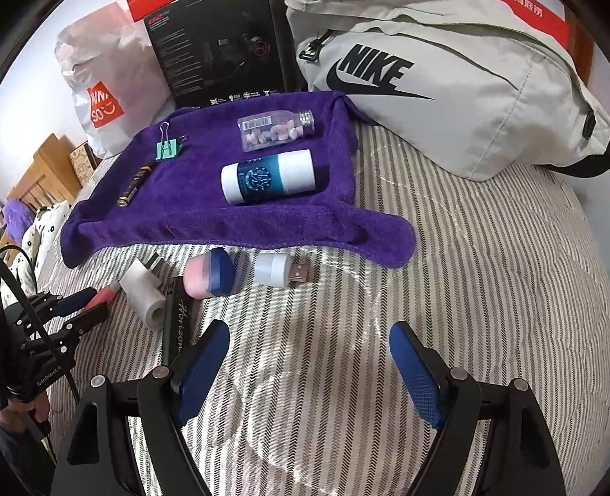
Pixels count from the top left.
### Length of the straight line joining the grey nike bag at <441, 84> and the mint binder clip at <167, 147>, in m? Digits only.
0.33

### Tell me which of the purple towel at <186, 219> and the dark gold-lettered stick at <136, 183> sits nearer to the lens.
purple towel

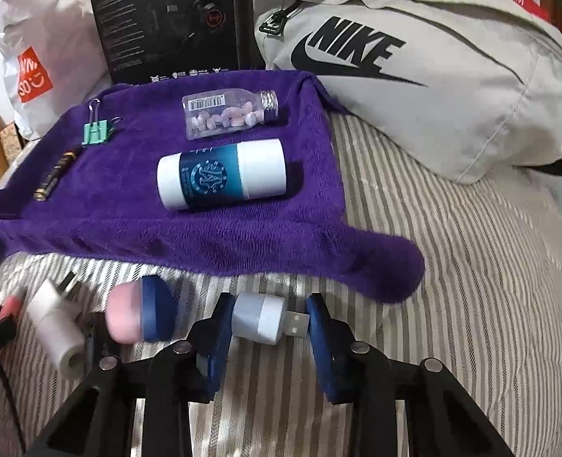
### Length of the straight line joining the clip at <96, 131> and the USB plug light at <268, 320>, in m? Digits only.
0.27

### Tell me which of the clip at <96, 131> and the teal-banded jar at <221, 174> sits nearer to the lens.
teal-banded jar

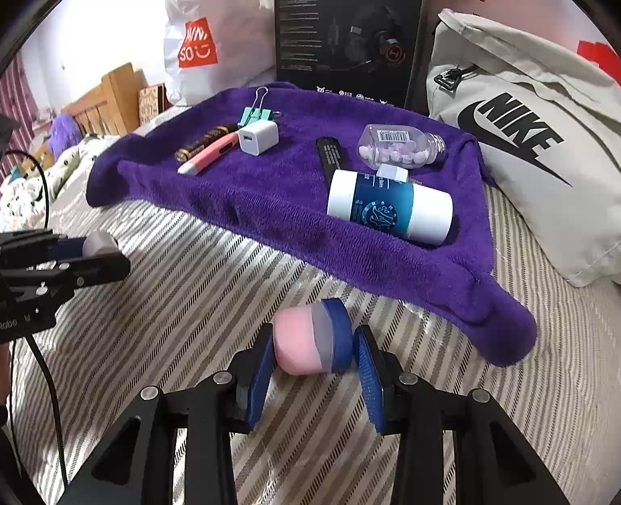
### Length of the straight line joining the spot at pixel <261, 145> and the purple towel at <269, 203>, in m? Digits only.
0.11

### Tell me which of the purple towel at <269, 203> and the pink-and-blue jar at <310, 343> sits nearer to the lens.
pink-and-blue jar

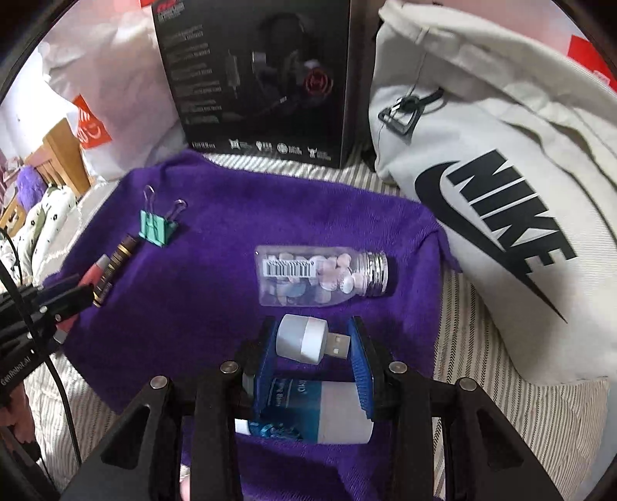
### Length of the straight line joining the small white USB lamp at <304, 337> and the blue-and-white bottle at <328, 416>, in m? Digits only.
0.04

### Tell me which of the small white USB lamp at <304, 337> and the spot at pixel <251, 76> sits nearer to the lens.
small white USB lamp at <304, 337>

